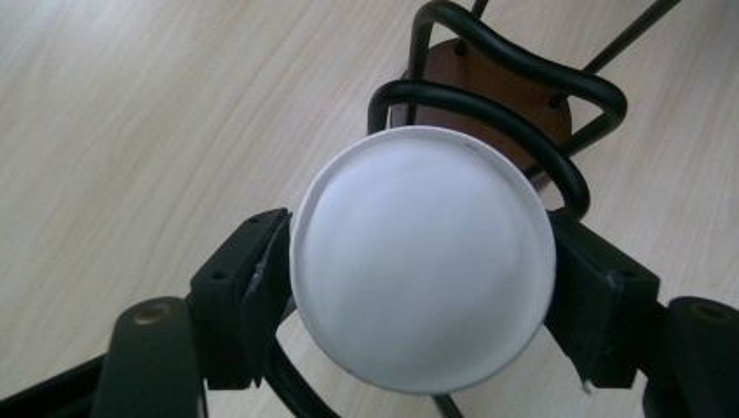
* **the spot at pixel (598, 86) z distance from camera:** 0.099 meters.
* **the spot at pixel (312, 110) range from camera:** 0.235 meters.
* **measured depth of the spot at pixel (223, 89):** 0.237 meters.
